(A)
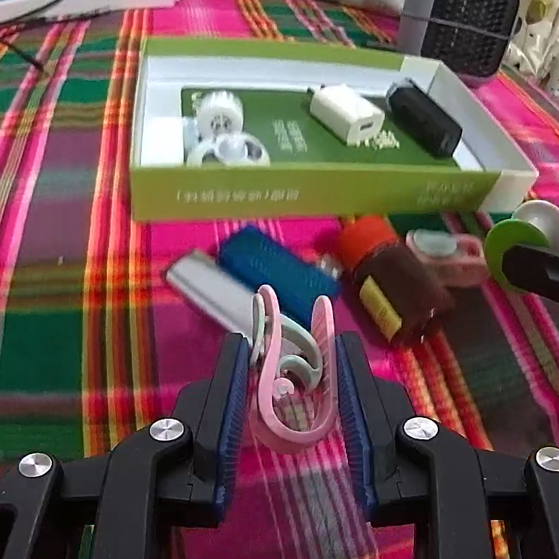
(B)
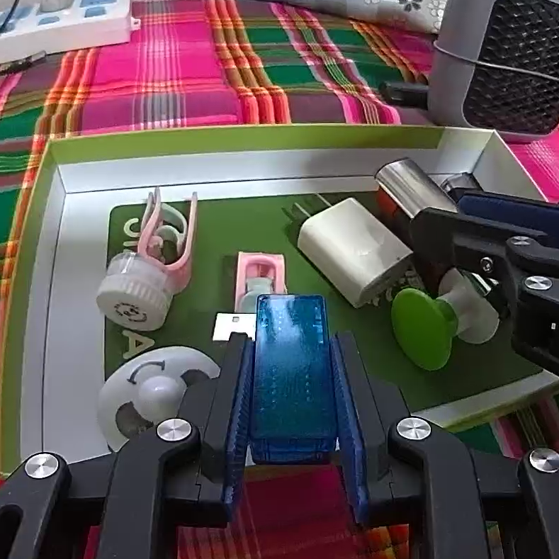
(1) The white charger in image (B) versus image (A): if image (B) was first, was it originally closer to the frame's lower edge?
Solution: yes
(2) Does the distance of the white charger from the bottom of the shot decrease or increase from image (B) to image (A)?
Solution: increase
